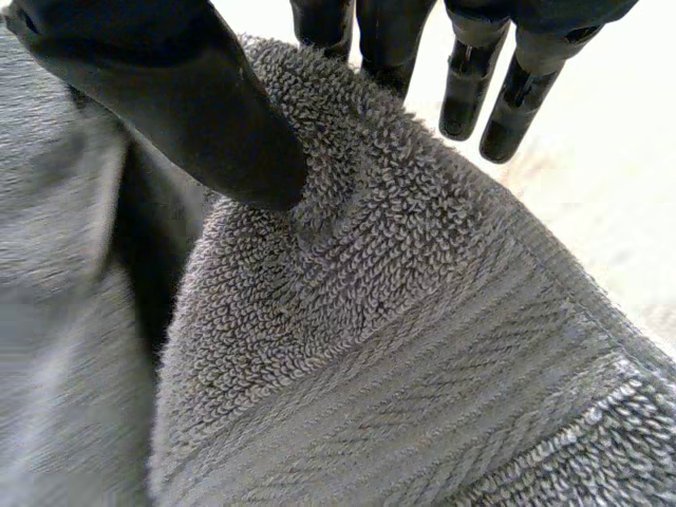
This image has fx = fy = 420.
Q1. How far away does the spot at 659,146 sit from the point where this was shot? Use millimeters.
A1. about 575 mm

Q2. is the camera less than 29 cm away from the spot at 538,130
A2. no

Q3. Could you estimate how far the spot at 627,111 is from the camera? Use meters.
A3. about 0.61 m

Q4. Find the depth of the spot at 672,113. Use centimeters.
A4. about 58 cm

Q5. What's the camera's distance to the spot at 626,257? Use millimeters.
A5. about 552 mm

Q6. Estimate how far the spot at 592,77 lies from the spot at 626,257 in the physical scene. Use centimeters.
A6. about 30 cm

